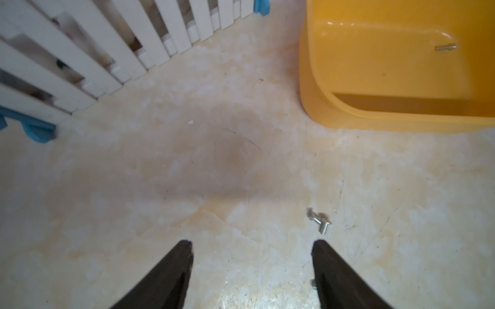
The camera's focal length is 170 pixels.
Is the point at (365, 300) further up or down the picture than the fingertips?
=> In the picture, the point at (365, 300) appears further down.
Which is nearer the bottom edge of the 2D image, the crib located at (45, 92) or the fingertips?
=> The fingertips are closer to the bottom edge than the crib located at (45, 92).
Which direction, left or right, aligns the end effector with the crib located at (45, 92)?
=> Going by the photo, left.
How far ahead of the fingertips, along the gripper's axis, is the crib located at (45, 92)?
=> About 11.3 cm along the axis.
